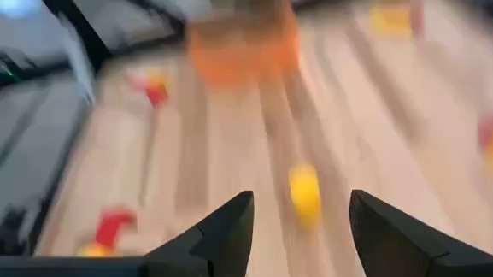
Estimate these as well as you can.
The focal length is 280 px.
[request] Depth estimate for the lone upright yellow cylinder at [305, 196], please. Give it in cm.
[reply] The distance from the camera to the lone upright yellow cylinder at [305, 196] is 27.7 cm.
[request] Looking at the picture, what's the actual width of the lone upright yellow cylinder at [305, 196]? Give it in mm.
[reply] Edge to edge, the lone upright yellow cylinder at [305, 196] spans 30 mm.
